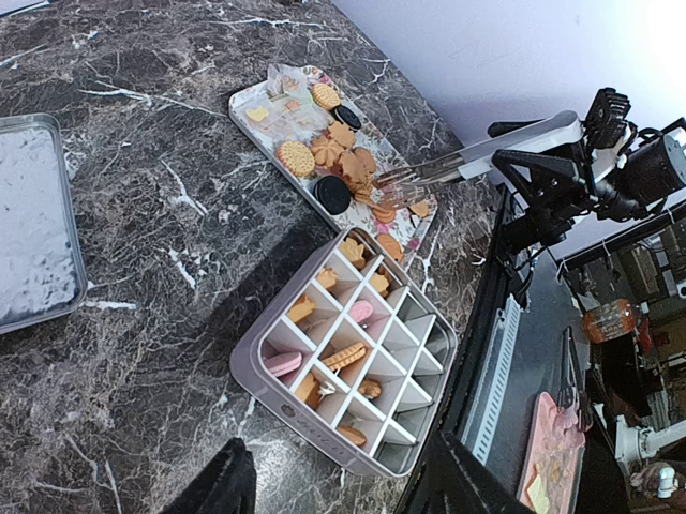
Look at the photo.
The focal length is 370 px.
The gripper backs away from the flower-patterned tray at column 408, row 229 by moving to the left.
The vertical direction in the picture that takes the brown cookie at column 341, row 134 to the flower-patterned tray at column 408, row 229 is down.
